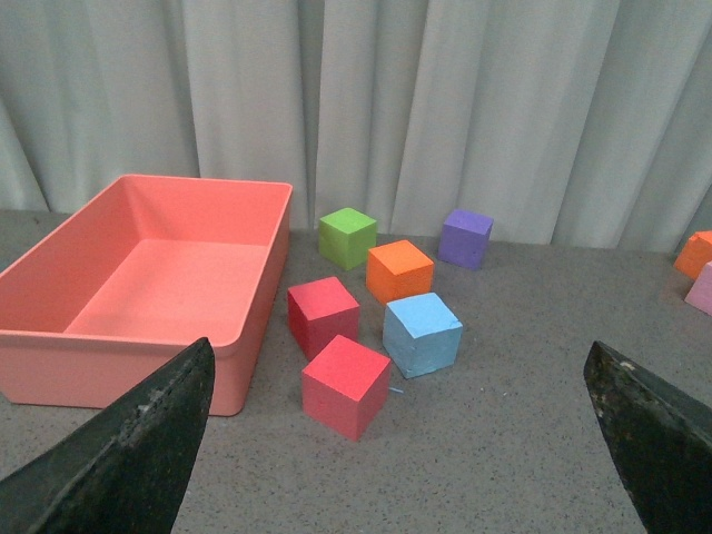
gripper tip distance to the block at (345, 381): 29.3cm
